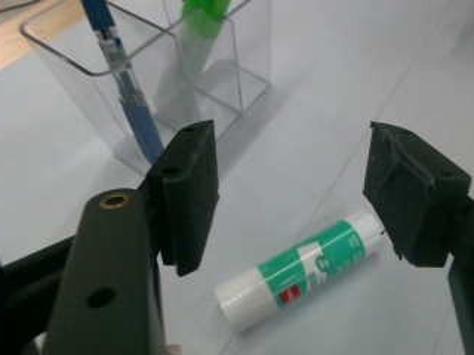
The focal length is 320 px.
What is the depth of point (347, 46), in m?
0.29
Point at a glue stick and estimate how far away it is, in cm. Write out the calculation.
Location: (274, 283)
Edges: (291, 249), (312, 287)
Size in pixels = √((312 - 291)² + (287 - 249)²) = 43 px
Real size ≈ 2.2 cm
Depth = focal length · real size / size in pixels = 320 · 2.2 / 43 = 16.4 cm
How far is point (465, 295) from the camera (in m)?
0.07
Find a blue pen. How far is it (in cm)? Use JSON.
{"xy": [138, 108], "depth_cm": 15.9}
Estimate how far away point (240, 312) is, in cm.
15.9
